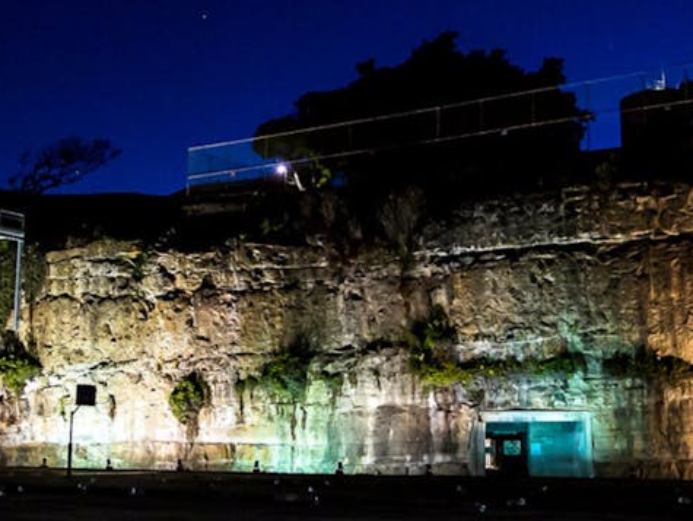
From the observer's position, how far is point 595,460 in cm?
2943

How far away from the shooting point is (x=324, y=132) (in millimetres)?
38616

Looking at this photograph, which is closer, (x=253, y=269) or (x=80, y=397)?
(x=80, y=397)

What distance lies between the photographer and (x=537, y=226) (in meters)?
31.6

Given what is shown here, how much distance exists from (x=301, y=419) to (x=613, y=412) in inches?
397

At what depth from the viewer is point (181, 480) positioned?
1052 inches

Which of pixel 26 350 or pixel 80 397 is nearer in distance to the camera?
pixel 80 397

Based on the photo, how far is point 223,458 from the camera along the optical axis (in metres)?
34.0

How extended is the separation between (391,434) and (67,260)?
49.4ft

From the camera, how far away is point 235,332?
35.2m

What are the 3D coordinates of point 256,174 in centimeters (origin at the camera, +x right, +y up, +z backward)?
(-348, 330, -3860)

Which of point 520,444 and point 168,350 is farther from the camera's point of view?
point 168,350

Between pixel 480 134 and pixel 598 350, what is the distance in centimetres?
947

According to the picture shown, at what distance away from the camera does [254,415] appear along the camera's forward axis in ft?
111

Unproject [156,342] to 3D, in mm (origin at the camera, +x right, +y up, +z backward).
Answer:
(-6914, -2979, -36301)

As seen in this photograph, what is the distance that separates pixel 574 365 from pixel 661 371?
254cm

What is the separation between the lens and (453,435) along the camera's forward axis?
3101 cm

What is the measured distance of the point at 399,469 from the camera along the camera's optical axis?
102ft

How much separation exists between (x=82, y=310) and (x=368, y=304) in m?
11.7

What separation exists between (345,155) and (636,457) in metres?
15.5

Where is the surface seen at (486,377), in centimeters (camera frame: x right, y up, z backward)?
(435, -363, -3101)
